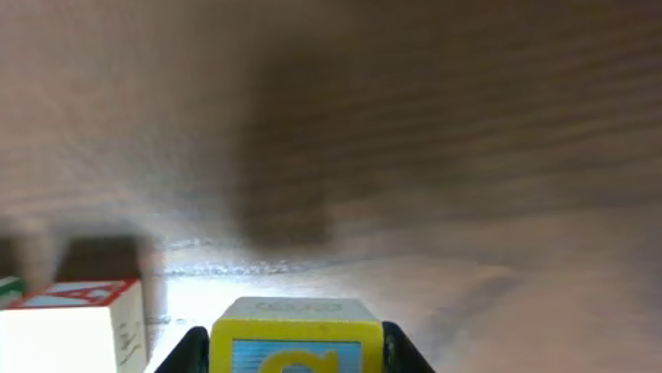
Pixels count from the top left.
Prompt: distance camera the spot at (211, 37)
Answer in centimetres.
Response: 14.2

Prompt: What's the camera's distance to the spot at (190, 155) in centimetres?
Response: 14.4

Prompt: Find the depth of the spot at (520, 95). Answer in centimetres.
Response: 15.3

